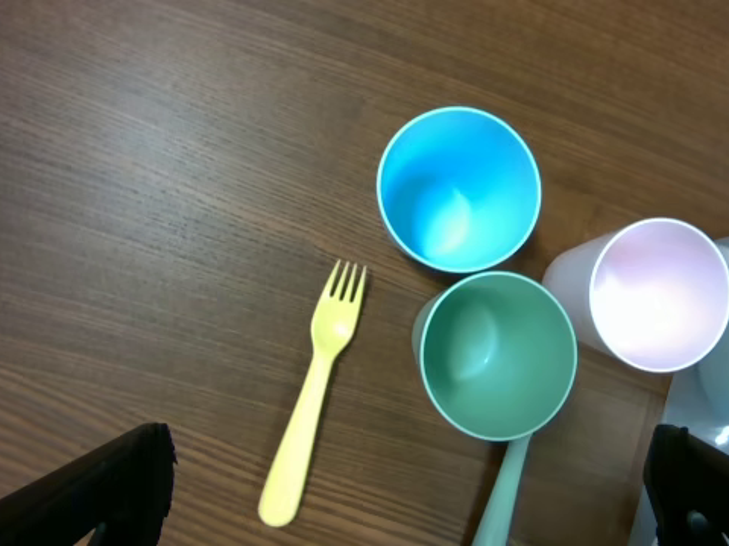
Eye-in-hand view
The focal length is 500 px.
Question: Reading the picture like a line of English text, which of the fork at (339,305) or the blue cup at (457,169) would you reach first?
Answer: the fork

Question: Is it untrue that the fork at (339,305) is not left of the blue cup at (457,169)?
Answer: yes

